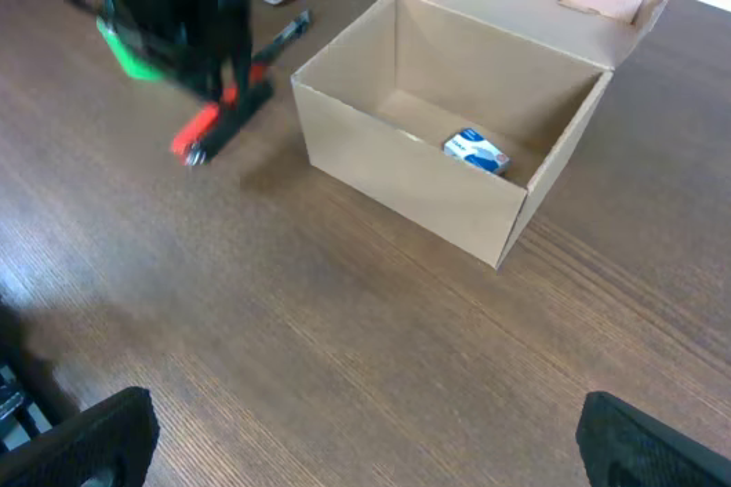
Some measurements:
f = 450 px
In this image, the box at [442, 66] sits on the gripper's right.
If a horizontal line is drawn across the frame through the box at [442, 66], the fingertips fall below it.
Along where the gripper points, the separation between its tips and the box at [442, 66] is 14.5in.
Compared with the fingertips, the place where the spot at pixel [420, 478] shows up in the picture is lower.
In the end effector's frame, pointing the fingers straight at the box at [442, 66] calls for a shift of 2.5in right and 2.0in up.
